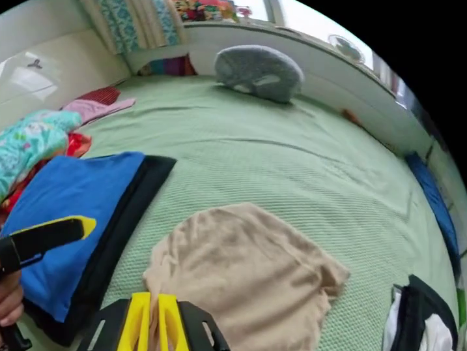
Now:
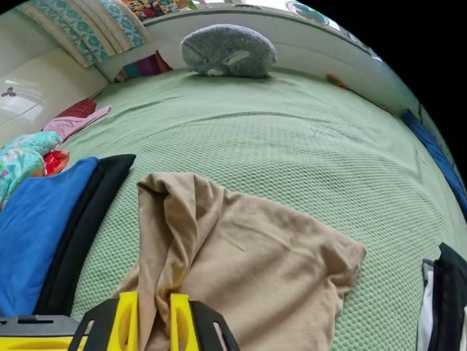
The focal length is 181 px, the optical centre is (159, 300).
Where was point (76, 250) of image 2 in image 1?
[120, 237]
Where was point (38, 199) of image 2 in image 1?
[74, 179]
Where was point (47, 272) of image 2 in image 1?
[92, 254]
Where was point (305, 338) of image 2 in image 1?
[305, 327]
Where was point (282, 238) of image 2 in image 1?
[296, 255]
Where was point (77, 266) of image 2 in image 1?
[118, 252]
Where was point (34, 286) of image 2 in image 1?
[77, 265]
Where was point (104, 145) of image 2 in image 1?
[133, 140]
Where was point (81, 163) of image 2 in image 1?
[129, 155]
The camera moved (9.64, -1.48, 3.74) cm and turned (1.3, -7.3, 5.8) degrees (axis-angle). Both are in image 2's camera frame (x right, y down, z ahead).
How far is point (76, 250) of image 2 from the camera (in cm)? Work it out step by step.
Match in image 1: (120, 237)
Lens distortion: too large to triangulate
Depth by eye ≈ 27.4 cm
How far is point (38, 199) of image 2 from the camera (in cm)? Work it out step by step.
Match in image 1: (74, 179)
Lens distortion: too large to triangulate
Depth by eye ≈ 31.1 cm
